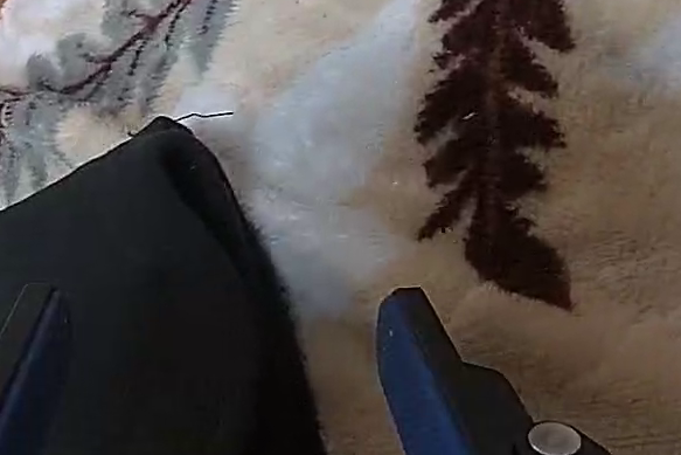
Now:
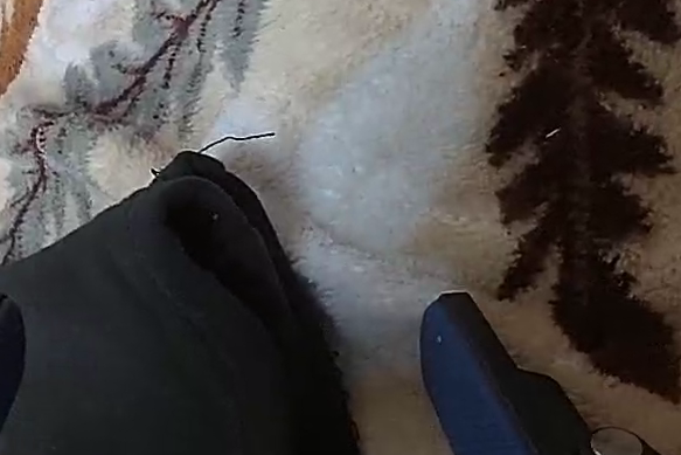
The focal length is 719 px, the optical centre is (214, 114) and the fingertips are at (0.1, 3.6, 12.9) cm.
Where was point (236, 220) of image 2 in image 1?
[210, 174]
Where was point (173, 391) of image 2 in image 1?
[134, 320]
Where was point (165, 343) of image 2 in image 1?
[139, 283]
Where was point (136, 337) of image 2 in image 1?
[101, 275]
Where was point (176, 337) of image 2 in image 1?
[150, 278]
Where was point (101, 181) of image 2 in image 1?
[66, 149]
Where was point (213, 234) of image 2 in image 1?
[195, 181]
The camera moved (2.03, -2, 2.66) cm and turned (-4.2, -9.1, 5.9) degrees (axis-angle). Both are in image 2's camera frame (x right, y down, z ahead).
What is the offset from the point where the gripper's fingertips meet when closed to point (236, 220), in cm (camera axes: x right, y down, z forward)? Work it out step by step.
Match in image 1: (210, 174)
Lens distortion: small
Corrected for the turn = (210, 174) rotated by (4.2, 9.1, -5.9) degrees = (328, 116)
Shift in y = 116 − 220 = -104 px
Pixels from centre = 116 − 114 = 2 px
Depth = (focal length × move down − pixels from centre × move ahead) / shift = (719 × (-2) − 2 × 2.66) / (-104) = (-1438 − 5.32) / (-104) = -1443.32 / (-104) = 13.9 cm
Right of the camera = (x − centre x) × depth / focal length = (236 − 214) × 13.9 / 719 = 0.4 cm
Down from the camera = (y − centre y) × depth / focal length = (220 − 114) × 13.9 / 719 = 2.0 cm
Offset = (right, down, depth) − fingertips = (0.4, 2.0, 13.9) − (0.1, 3.6, 12.9) = (0.3, -1.6, 1.0) cm
Between the fingers? maybe
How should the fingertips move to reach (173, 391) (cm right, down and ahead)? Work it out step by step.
Match in image 1: (134, 320)
Lens distortion: significant, but it mostly cancels in the depth
Corrected for the turn = (134, 320) rotated by (4.2, 9.1, -5.9) degrees = (267, 265)
Shift in y = 265 − 391 = -126 px
Pixels from centre = 265 − 114 = 151 px
Depth = (focal length × move down − pixels from centre × move ahead) / shift = (719 × (-2) − 151 × 2.66) / (-126) = (-1438 − 401.66) / (-126) = -1839.66 / (-126) = 14.6 cm
Right of the camera ≈ -0.9 cm
Down from the camera ≈ 5.9 cm
Offset = (right, down, depth) − fingertips = (-0.9, 5.9, 14.6) − (0.1, 3.6, 12.9) = (-1.0, 2.3, 1.7) cm
Between the fingers? no
